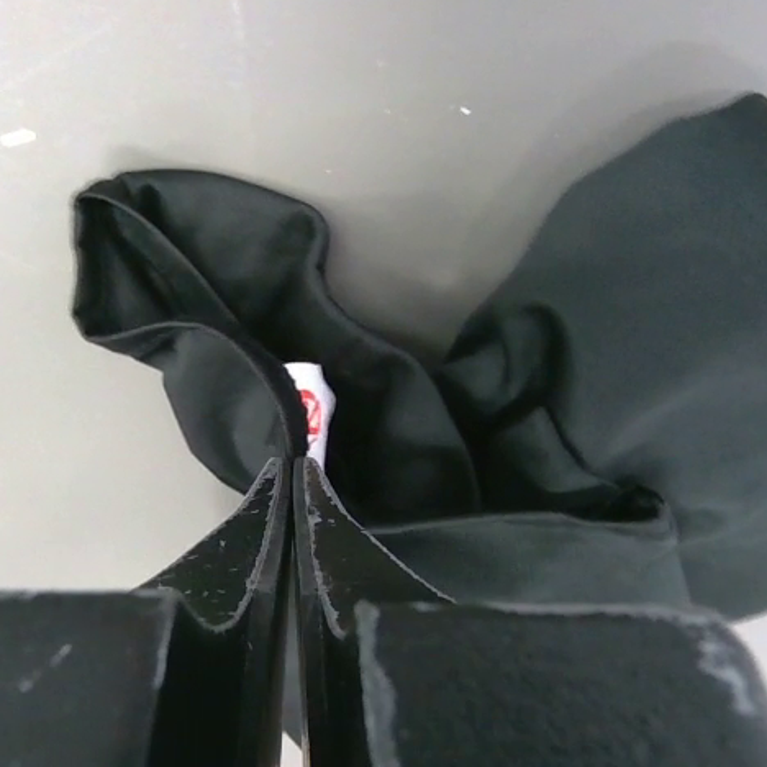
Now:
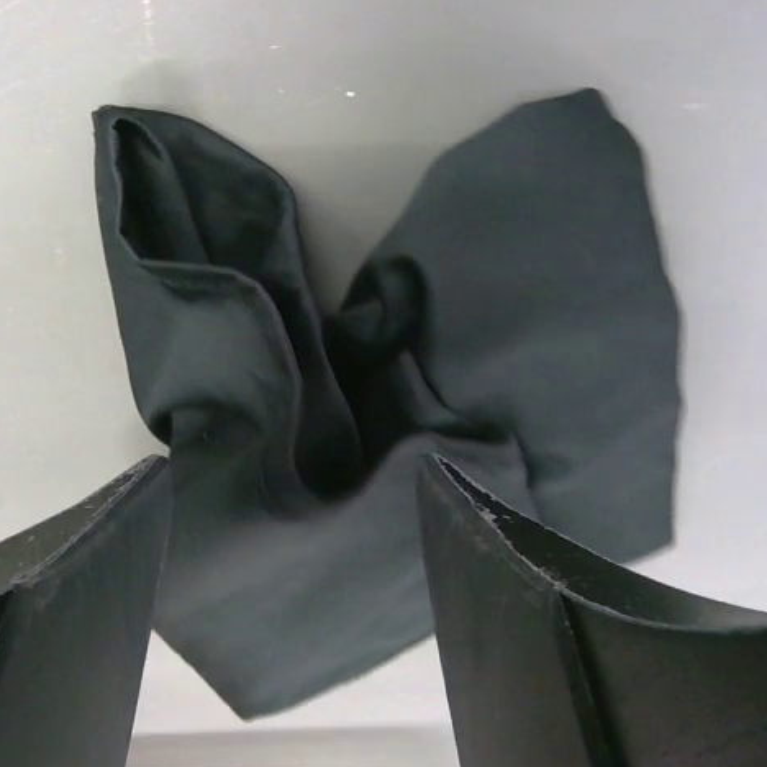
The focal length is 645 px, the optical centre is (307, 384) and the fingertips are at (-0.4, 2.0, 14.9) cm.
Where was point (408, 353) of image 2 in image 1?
[543, 410]
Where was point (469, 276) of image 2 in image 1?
[613, 321]
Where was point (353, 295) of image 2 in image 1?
[461, 345]
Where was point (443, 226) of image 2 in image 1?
[580, 267]
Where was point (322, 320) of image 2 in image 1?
[428, 372]
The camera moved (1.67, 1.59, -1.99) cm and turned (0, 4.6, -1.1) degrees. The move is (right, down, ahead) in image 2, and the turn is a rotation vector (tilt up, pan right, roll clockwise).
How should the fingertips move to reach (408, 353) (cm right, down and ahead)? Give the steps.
Match in image 1: (543, 410)
Lens distortion: small
Corrected for the turn = (543, 410) rotated by (0, -4.6, 1.1) degrees = (485, 413)
Shift in x = 485 - 408 = 77 px
Pixels from centre = 485 - 307 = 178 px
Depth = (focal length × move right - pixels from centre × move ahead) / shift = (645 × 1.67 - 178 × (-1.99)) / 77 = (1077.15 - (-354.22)) / 77 = 1431.37 / 77 = 18.6 cm
Right of the camera = (x - centre x) × depth / focal length = (408 - 307) × 18.6 / 645 = 2.9 cm
Down from the camera = (y - centre y) × depth / focal length = (353 - 384) × 18.6 / 645 = -0.9 cm
From the fingertips = (right, down, depth) - fingertips = (2.9, -0.9, 18.6) - (-0.4, 2.0, 14.9) = (3.3, -2.9, 3.7) cm
Between the fingers? no
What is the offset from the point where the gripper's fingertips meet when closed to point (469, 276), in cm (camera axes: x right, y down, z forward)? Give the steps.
Match in image 1: (613, 321)
Lens distortion: small
Corrected for the turn = (613, 321) rotated by (0, -4.6, 1.1) degrees = (553, 328)
Shift in x = 553 - 469 = 84 px
Pixels from centre = 553 - 307 = 246 px
Depth = (focal length × move right - pixels from centre × move ahead) / shift = (645 × 1.67 - 246 × (-1.99)) / 84 = (1077.15 - (-489.54)) / 84 = 1566.69 / 84 = 18.7 cm
Right of the camera = (x - centre x) × depth / focal length = (469 - 307) × 18.7 / 645 = 4.7 cm
Down from the camera = (y - centre y) × depth / focal length = (276 - 384) × 18.7 / 645 = -3.1 cm
From the fingertips = (right, down, depth) - fingertips = (4.7, -3.1, 18.7) - (-0.4, 2.0, 14.9) = (5.1, -5.1, 3.8) cm
Between the fingers? no
